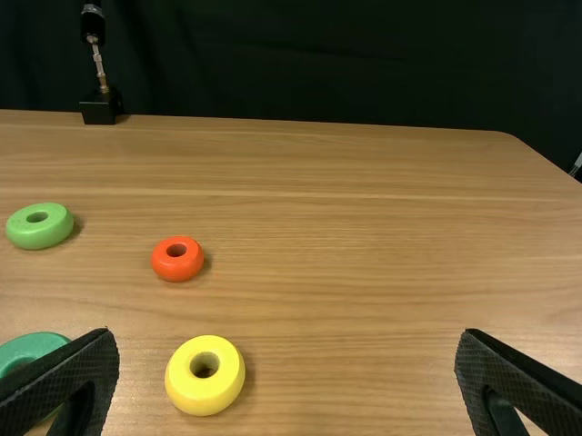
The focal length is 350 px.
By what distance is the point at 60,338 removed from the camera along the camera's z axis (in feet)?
0.74

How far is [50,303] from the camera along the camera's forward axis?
270 millimetres

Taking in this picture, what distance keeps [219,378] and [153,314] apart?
0.09m

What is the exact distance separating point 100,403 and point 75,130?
53.8 cm

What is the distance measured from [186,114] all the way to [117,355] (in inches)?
27.09

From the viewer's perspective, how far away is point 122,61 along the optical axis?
2.172 feet

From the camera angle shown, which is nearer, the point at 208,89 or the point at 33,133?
the point at 33,133

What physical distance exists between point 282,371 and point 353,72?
0.59 meters

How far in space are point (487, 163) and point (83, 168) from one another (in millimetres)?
564

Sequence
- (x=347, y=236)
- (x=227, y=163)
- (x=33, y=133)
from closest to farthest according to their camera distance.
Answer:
(x=347, y=236) → (x=227, y=163) → (x=33, y=133)

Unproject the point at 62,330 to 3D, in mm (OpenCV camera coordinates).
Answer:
(-161, 80, 252)

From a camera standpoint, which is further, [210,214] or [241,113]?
[241,113]

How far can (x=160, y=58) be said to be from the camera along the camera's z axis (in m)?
0.66

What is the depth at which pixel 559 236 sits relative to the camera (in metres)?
0.39

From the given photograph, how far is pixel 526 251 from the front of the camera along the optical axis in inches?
14.37

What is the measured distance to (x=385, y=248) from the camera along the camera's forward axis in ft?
1.16

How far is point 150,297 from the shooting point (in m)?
0.28

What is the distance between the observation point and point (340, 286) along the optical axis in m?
0.31

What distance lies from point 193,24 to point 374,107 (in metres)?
0.37

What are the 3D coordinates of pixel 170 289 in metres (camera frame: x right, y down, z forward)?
(-0.094, 0.058, 0.290)

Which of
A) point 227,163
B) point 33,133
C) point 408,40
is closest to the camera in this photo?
point 227,163

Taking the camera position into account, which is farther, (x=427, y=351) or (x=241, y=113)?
(x=241, y=113)

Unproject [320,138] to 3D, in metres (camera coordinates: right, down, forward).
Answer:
(0.055, -0.128, 0.556)
